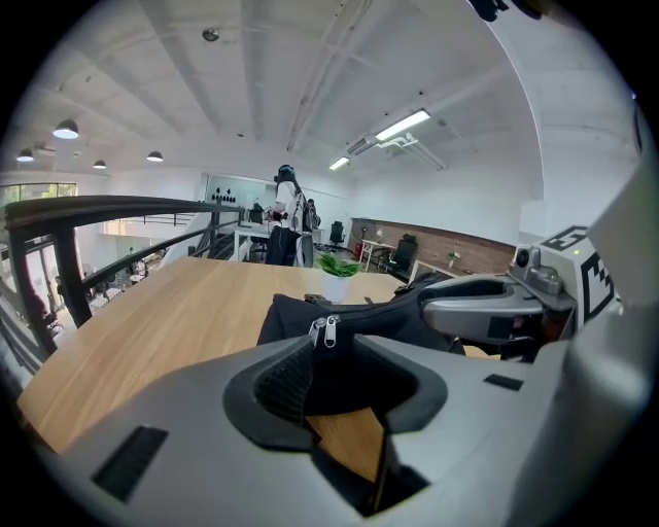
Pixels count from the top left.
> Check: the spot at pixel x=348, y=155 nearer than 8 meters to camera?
Yes.
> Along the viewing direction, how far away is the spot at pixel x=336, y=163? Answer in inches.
Close to 164.7 inches.
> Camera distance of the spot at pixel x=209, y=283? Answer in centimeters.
43.7 centimeters from the camera.
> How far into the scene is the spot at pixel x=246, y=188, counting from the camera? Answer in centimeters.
Roughly 552.3 centimeters.
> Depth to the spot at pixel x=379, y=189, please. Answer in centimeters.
It's roughly 457.1 centimeters from the lens.
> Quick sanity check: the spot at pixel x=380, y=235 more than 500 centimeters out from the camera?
No.
